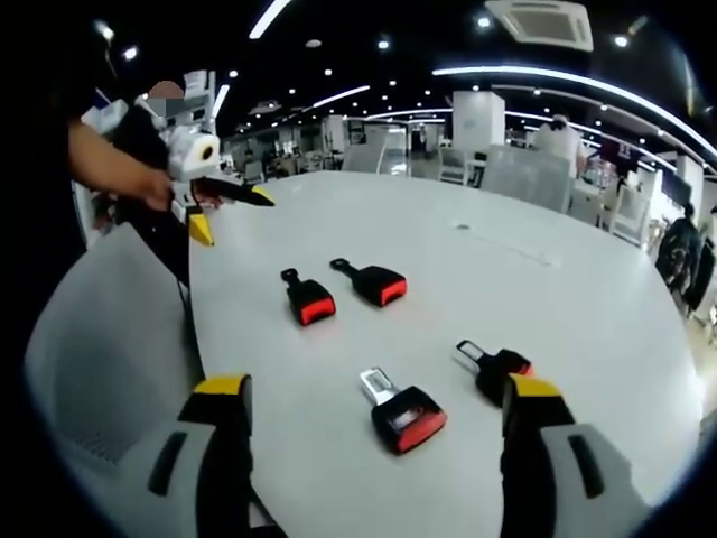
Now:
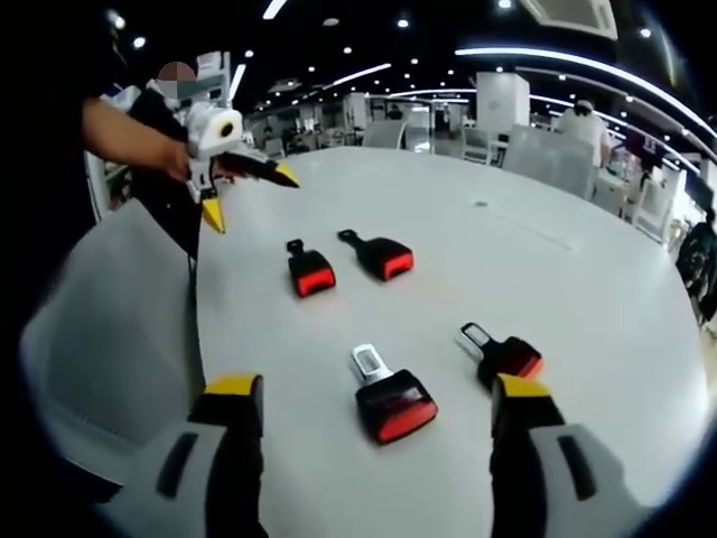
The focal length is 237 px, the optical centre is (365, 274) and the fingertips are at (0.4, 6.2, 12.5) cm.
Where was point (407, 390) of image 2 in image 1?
[418, 404]
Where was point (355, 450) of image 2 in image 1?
[374, 461]
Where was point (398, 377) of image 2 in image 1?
[408, 393]
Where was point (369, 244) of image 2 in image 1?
[363, 273]
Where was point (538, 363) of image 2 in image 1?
[528, 371]
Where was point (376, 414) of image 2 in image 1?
[393, 427]
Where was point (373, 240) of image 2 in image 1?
[366, 268]
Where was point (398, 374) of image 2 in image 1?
[407, 391]
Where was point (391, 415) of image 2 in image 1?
[407, 426]
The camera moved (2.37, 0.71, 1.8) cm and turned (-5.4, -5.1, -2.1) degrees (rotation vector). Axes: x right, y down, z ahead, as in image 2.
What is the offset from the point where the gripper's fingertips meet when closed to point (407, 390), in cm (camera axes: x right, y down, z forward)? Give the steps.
In image 1: (418, 404)
Lens distortion: too large to triangulate
Estimated depth ≈ 15.2 cm
Right of the camera ≈ 3.0 cm
Down from the camera ≈ 8.2 cm
Offset = (right, down, depth) − fingertips = (3.0, 8.2, 15.2) − (0.4, 6.2, 12.5) = (2.6, 2.0, 2.7) cm
Between the fingers? no
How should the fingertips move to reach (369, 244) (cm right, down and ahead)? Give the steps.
In image 1: (363, 273)
Lens distortion: small
With the camera's turn undone = (363, 273) rotated by (5.4, 5.1, 2.1) degrees = (385, 251)
Parallax in x = 385 − 369 = 16 px
Pixels from centre = 385 − 365 = 20 px
Depth = (focal length × move right − pixels from centre × move ahead) / parallax = (237 × 2.37 − 20 × 1.8) / 16 = (561.69 − 36) / 16 = 525.69 / 16 = 32.9 cm
Right of the camera = (x − centre x) × depth / focal length = (369 − 365) × 32.9 / 237 = 0.6 cm
Down from the camera = (y − centre y) × depth / focal length = (244 − 274) × 32.9 / 237 = -4.2 cm
Offset = (right, down, depth) − fingertips = (0.6, -4.2, 32.9) − (0.4, 6.2, 12.5) = (0.2, -10.4, 20.4) cm
Between the fingers? no
